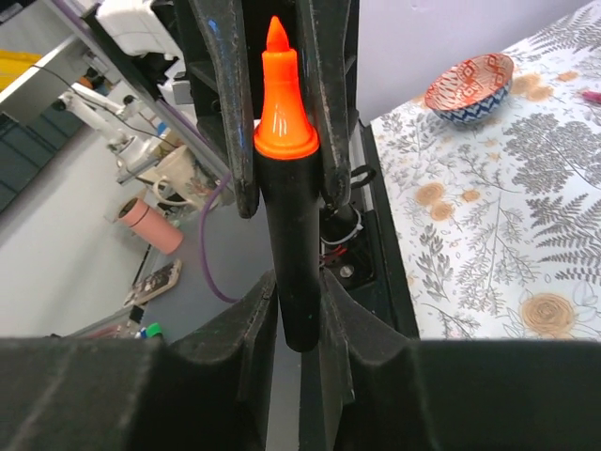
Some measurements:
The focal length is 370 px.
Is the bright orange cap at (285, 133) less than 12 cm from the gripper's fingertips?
yes
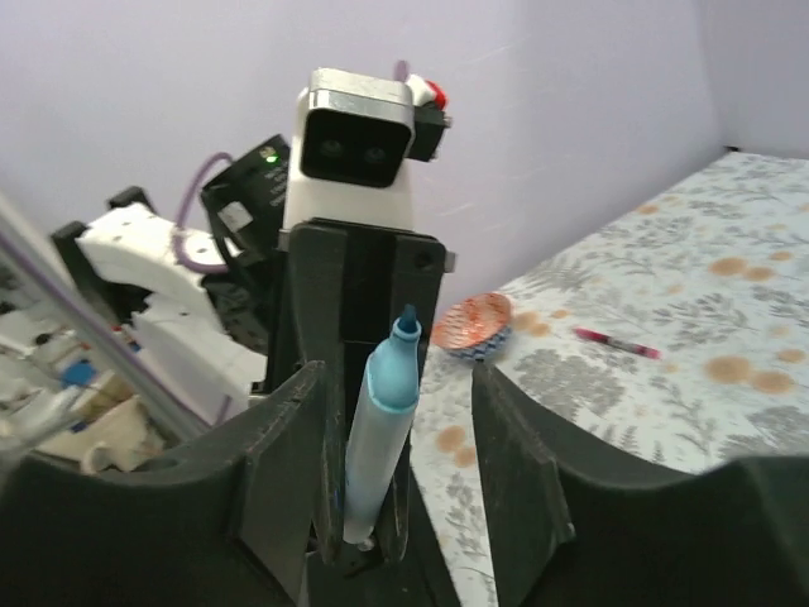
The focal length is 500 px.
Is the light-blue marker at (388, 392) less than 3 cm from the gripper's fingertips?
yes
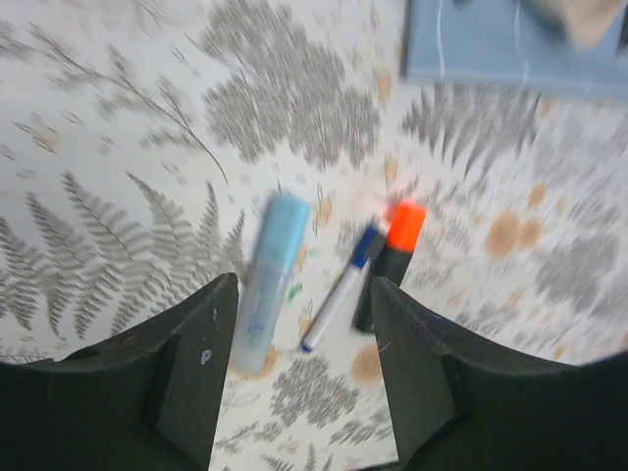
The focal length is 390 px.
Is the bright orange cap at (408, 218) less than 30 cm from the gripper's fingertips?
yes
